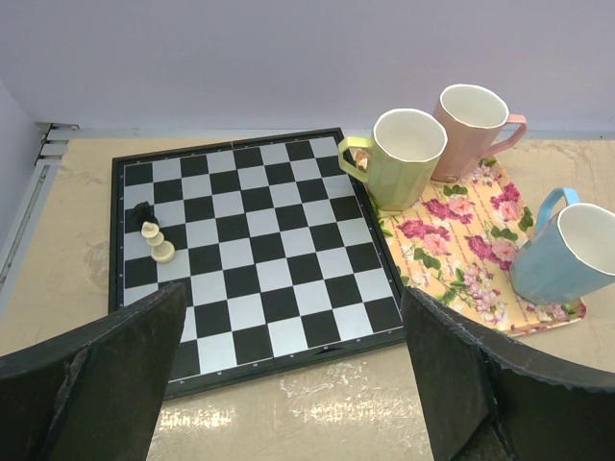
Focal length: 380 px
If someone viewed this photo upside down, would the yellow-green cup near [406, 144] look lower than the light blue cup near [567, 261] to them? Format: JSON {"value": "yes"}
If the camera were rotated 180 degrees about its viewing axis, would the light blue cup near [567, 261] appear to the right of the gripper? Format: JSON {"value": "no"}
Drag the yellow-green cup near [406, 144] horizontally toward the nearest side edge of the frame. Which of its sides is at the front, left or right? Format: JSON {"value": "right"}
A horizontal scan of the image sees the light blue cup near [567, 261] before the yellow-green cup near [406, 144]. At which edge, right or left, does the scan finish? Format: JSON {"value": "left"}
If you rotated this photo by 180 degrees, would the light blue cup near [567, 261] be the higher of the two, compared with the yellow-green cup near [406, 144]? Format: JSON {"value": "yes"}
